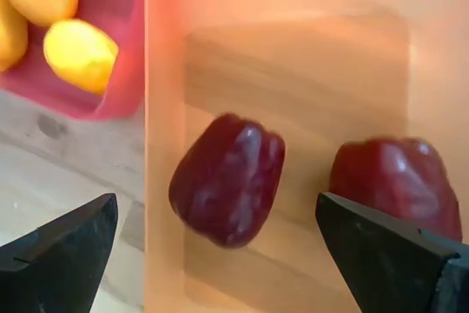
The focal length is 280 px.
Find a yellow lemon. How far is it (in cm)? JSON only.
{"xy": [80, 47], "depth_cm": 20.3}
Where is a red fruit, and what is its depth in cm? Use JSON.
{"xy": [224, 182], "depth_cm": 16.6}
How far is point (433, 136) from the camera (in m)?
0.201
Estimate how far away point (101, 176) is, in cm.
25.2
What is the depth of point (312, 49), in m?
0.215
